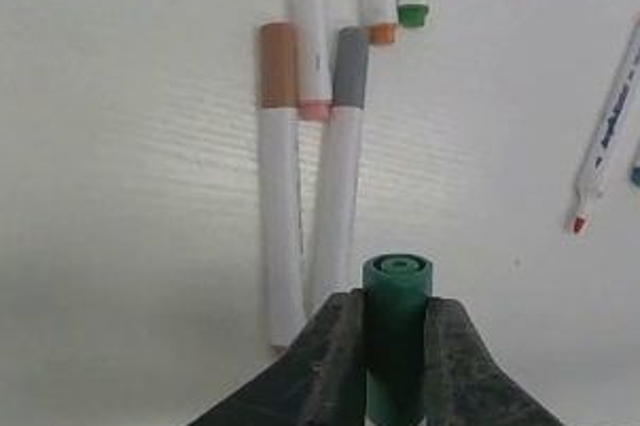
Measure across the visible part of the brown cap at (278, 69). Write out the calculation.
Physical span ~ 2.9 cm
Opposite edges: (277, 23), (280, 106)
Span in pixels = sqrt((280 - 277)**2 + (106 - 23)**2) = 83 px
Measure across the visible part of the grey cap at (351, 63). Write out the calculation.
Physical span ~ 2.9 cm
Opposite edges: (347, 104), (355, 26)
Span in pixels = sqrt((355 - 347)**2 + (104 - 26)**2) = 78 px
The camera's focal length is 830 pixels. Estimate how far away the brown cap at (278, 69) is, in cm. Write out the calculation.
Distance from the camera = focal length * physical span / span in pixels = 830 * 2.9 / 83 = 29.0 cm
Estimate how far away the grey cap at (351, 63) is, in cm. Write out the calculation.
Distance from the camera = focal length * physical span / span in pixels = 830 * 2.9 / 78 = 30.9 cm
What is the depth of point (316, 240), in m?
0.31
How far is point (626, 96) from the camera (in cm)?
37.8
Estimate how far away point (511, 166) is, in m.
0.35
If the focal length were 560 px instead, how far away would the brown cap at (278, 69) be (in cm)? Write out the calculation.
Distance from the camera = focal length * physical span / span in pixels = 560 * 2.9 / 83 = 19.6 cm
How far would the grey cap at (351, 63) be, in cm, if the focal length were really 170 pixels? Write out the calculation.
Distance from the camera = focal length * physical span / span in pixels = 170 * 2.9 / 78 = 6.3 cm
